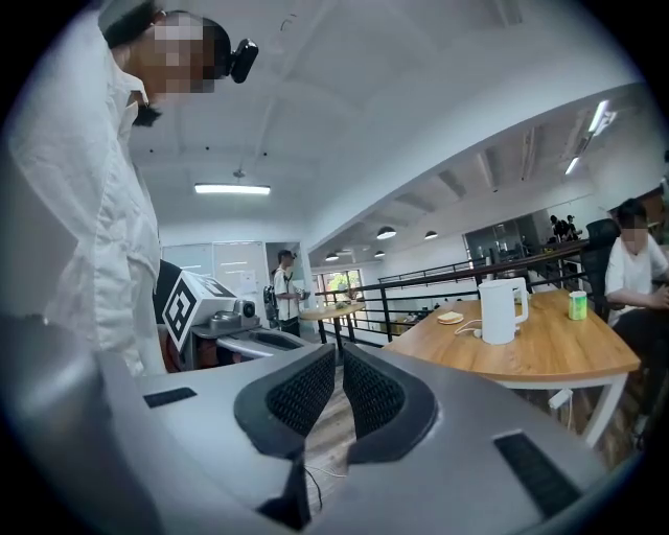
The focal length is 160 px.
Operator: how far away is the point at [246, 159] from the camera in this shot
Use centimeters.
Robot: About 244.8 cm.
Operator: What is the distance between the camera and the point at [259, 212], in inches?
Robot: About 135.3 in.
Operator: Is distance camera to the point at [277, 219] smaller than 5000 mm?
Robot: Yes.
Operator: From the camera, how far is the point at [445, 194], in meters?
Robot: About 4.741 m.
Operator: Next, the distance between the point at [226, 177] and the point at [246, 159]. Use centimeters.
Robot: About 65.3 cm.
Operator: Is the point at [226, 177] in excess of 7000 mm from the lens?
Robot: No.
